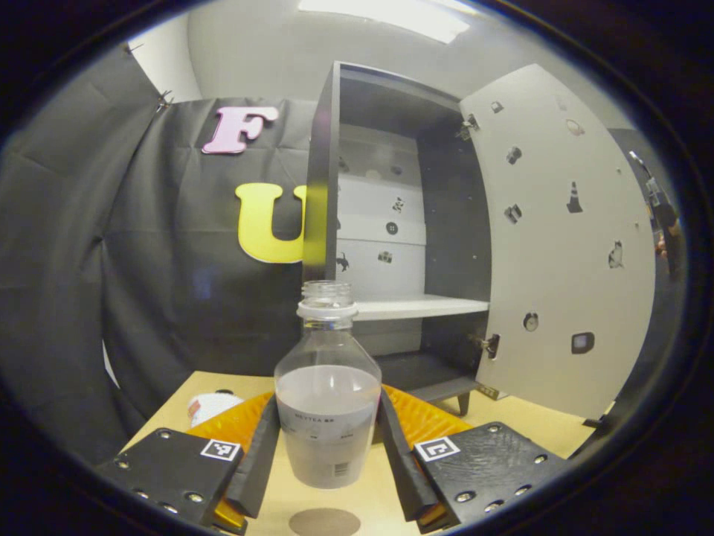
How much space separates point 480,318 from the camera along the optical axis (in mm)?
480

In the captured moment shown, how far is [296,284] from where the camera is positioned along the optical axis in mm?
754

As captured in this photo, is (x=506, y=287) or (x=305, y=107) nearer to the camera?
(x=506, y=287)

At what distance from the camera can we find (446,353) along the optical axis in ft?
1.90

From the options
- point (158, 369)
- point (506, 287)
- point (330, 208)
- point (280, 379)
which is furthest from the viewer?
point (158, 369)

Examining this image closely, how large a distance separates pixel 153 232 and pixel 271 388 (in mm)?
709

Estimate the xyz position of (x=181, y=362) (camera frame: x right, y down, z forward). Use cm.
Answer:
(-58.9, 37.0, 58.8)

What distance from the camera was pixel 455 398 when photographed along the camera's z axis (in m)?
0.56

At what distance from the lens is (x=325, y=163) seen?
1.161 ft

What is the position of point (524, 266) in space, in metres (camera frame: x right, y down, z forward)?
(0.325, -0.004, 0.374)

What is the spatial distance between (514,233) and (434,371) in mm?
406

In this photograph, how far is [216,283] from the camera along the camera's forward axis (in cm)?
66.1

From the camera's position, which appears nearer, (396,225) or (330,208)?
(330,208)

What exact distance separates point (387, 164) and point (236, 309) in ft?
2.37

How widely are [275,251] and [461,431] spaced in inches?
29.12

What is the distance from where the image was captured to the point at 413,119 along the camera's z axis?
1.929ft

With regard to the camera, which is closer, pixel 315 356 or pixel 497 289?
pixel 315 356

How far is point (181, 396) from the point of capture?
435mm

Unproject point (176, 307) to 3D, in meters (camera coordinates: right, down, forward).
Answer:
(-0.585, 0.148, 0.602)

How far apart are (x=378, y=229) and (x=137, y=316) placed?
2.830ft

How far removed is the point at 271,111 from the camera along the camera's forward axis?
78.8 cm

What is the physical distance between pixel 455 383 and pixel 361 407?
0.47 m

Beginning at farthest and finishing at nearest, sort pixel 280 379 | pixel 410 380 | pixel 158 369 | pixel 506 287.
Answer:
pixel 158 369 > pixel 410 380 > pixel 506 287 > pixel 280 379
